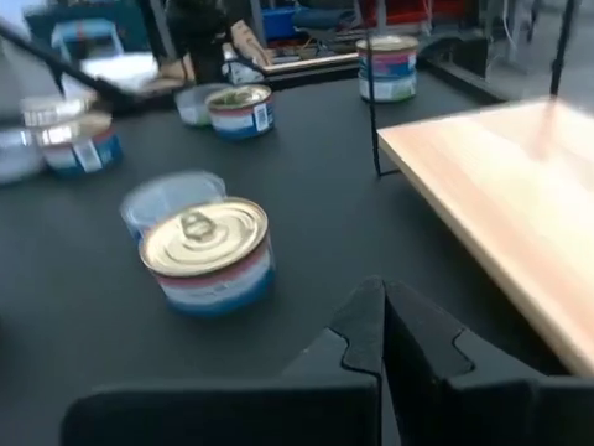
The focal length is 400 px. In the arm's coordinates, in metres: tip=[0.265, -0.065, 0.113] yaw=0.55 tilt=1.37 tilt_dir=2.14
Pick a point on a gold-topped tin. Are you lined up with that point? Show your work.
Gold-topped tin: pixel (206, 239)
Where the gripper would land if lowered vertically: below the image
Error right in the image ~ -0.108 m
Error up in the image ~ 0.138 m
Image right, in the arm's axes = (cos(yaw), sin(yaw)) = (cos(0.55), sin(0.55)) = (0.853, 0.523)
Image up, in the arm's axes = (-sin(yaw), cos(yaw)) = (-0.523, 0.853)
Move = error right * image right + error up * image up = -0.108 * (0.853, 0.523) + 0.138 * (-0.523, 0.853) = (-0.164, 0.061) m
Goal = tip + move = (0.265, -0.065) + (-0.164, 0.061) = (0.101, -0.004) m
Length of the move = sqrt((-0.164)**2 + 0.061**2) = 0.175 m
Lined up (within 0.02 m)? 0.175 >= 0.02, so no
